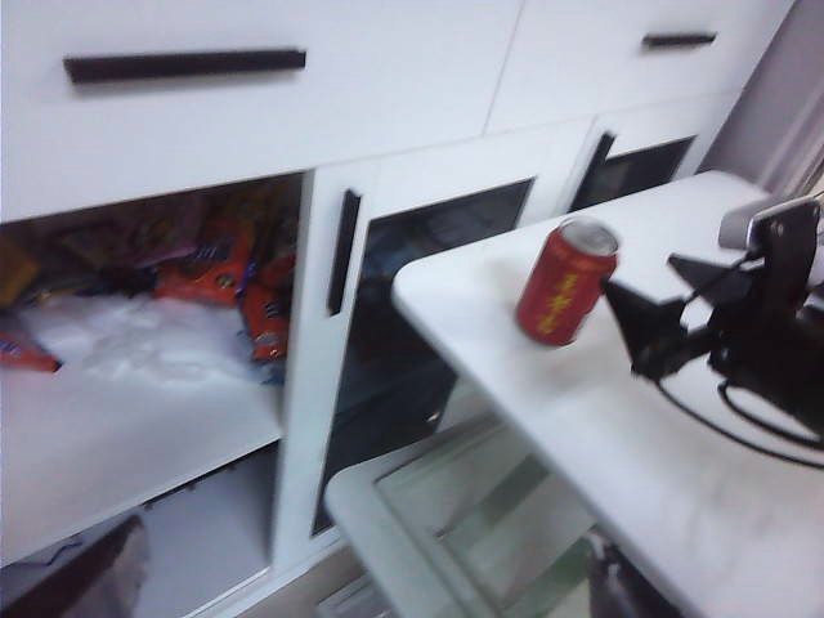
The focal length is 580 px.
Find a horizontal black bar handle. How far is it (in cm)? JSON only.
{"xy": [86, 70], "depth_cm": 32.9}
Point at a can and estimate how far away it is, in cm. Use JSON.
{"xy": [580, 256], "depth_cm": 48.5}
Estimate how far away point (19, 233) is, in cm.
83.8
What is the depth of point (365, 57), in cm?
45.1
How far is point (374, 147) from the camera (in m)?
0.518
